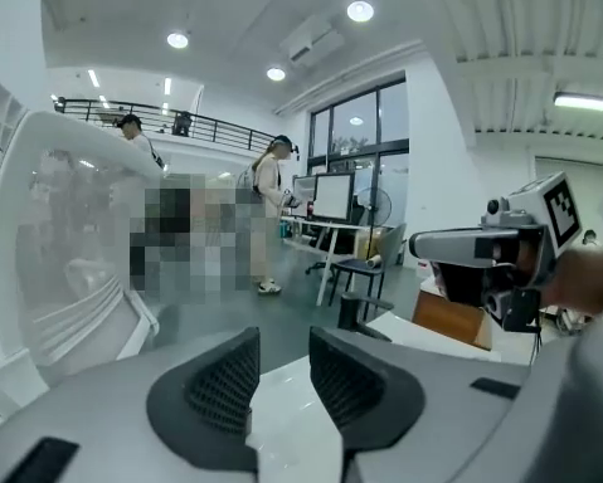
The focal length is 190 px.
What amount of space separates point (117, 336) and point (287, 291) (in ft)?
5.864

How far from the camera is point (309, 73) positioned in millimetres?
4255

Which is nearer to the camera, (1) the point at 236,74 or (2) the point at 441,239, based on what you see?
(2) the point at 441,239

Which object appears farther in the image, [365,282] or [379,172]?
[379,172]

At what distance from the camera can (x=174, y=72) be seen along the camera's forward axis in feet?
10.898

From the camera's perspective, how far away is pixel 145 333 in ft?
1.373

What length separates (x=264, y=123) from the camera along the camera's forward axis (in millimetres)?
5604

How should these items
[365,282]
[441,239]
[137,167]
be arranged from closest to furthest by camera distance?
[441,239], [137,167], [365,282]

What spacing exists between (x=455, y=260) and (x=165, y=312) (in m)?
1.708

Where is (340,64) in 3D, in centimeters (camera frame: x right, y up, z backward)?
(109.2, 445.3, -375.7)

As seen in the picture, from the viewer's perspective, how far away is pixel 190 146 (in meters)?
4.266

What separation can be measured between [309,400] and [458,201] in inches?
159.37

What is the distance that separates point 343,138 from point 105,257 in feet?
18.839

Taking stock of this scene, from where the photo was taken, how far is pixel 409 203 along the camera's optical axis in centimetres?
366.3

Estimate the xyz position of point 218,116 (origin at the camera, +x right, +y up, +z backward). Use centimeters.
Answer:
(-239.0, 371.5, -467.3)

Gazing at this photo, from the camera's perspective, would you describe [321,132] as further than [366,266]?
Yes

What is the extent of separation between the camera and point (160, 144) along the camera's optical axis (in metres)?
3.787

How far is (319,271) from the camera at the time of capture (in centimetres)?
288.2

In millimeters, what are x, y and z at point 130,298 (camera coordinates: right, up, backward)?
(-523, -184, -446)

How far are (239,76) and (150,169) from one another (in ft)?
19.524

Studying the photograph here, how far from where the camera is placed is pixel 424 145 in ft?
10.711

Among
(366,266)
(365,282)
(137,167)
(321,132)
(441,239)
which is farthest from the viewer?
(321,132)

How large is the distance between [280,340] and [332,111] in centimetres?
607.7
